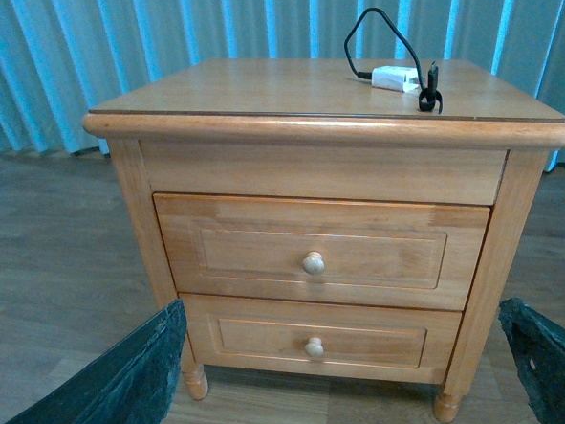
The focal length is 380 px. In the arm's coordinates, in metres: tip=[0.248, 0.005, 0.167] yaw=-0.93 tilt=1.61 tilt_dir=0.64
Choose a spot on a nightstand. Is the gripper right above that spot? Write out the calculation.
Nightstand: at (325, 133)
Going straight down, the gripper lands: below the image
Gap right in the image ≈ 0.008 m
Gap up in the image ≈ 0.286 m
Image right, in the arm's axes = (cos(yaw), sin(yaw)) = (cos(-0.93), sin(-0.93)) = (0.598, -0.802)
Image up, in the arm's axes = (-sin(yaw), cos(yaw)) = (0.802, 0.598)
Move = gap right · image right + gap up · image up = 0.008 · (0.598, -0.802) + 0.286 · (0.802, 0.598) = (0.234, 0.165) m
Goal = tip + move = (0.248, 0.005) + (0.234, 0.165) = (0.482, 0.170) m
Distance to move = √(0.234² + 0.165²) = 0.286 m
Lined up (within 0.02 m)? 0.286 ≥ 0.02, so no
